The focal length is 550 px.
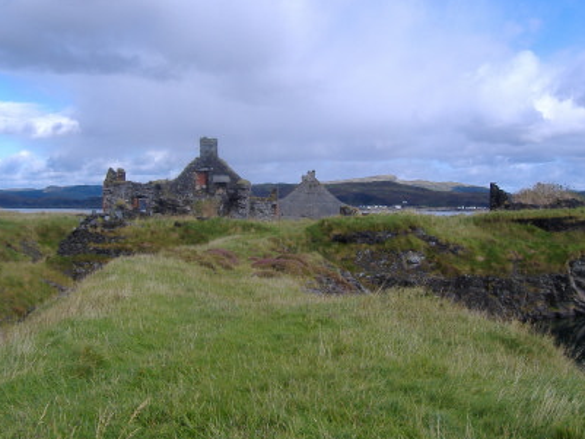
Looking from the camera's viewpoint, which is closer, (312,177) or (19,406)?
(19,406)

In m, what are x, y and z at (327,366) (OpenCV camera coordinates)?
(0.53, 2.24, 8.41)

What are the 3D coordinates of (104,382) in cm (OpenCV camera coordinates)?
(-286, 248, 836)

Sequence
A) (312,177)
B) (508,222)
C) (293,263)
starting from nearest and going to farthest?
(293,263)
(508,222)
(312,177)

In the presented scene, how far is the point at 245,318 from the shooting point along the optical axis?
1313 centimetres

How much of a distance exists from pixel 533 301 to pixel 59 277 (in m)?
27.0

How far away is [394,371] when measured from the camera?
836 cm

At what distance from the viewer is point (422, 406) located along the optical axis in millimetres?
6686

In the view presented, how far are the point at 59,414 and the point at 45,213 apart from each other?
49.3 metres

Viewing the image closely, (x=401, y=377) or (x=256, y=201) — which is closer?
(x=401, y=377)

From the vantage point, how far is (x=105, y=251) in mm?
31035

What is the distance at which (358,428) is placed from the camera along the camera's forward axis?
608 cm

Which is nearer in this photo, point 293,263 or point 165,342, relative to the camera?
point 165,342

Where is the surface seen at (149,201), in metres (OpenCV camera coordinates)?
(-10.87, -1.32, 41.79)

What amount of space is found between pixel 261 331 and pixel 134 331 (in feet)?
8.72

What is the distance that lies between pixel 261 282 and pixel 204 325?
337 inches

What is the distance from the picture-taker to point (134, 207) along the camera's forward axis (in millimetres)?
41602

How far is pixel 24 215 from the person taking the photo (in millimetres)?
48711

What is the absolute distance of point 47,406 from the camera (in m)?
7.08

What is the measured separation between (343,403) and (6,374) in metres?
5.70

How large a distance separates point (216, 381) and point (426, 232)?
1193 inches

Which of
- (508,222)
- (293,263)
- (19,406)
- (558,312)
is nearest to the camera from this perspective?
(19,406)

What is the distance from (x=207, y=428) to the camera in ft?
20.4
